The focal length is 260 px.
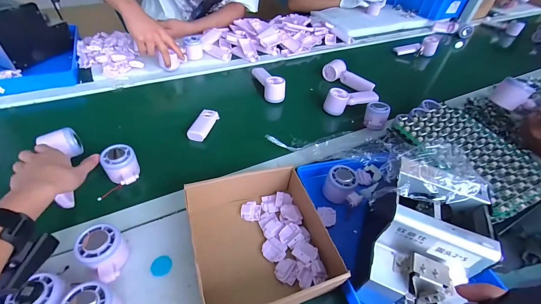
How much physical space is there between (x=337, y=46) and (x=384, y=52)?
0.683 feet

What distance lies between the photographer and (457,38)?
1292 millimetres

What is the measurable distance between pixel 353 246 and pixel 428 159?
0.183 meters

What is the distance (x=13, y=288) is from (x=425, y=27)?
1.647 metres

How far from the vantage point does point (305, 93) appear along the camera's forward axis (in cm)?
103.8

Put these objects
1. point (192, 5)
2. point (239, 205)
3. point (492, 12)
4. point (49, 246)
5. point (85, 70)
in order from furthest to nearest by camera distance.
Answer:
point (492, 12), point (192, 5), point (85, 70), point (239, 205), point (49, 246)

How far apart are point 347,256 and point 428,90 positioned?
1493mm

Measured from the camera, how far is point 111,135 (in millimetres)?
793

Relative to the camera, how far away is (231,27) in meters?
0.991

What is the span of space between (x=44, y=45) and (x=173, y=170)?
19.46 inches

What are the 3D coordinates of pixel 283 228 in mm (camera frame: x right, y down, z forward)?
(22, 131, 449)

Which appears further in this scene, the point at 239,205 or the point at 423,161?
the point at 239,205

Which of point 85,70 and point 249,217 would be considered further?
point 85,70

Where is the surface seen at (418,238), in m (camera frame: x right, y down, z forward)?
(0.186, 0.109, 0.331)

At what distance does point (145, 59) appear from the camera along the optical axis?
788 millimetres

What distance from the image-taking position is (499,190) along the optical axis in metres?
0.418

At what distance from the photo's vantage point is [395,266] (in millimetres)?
348

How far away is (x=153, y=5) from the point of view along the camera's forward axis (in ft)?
3.333

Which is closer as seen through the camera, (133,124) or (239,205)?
(239,205)

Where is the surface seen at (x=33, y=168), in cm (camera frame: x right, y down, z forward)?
(-32.3, 2.2, 35.7)

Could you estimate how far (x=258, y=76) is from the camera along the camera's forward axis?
79.5 centimetres

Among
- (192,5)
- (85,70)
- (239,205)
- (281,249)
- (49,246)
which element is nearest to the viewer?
(49,246)

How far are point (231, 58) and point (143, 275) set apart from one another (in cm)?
70.5
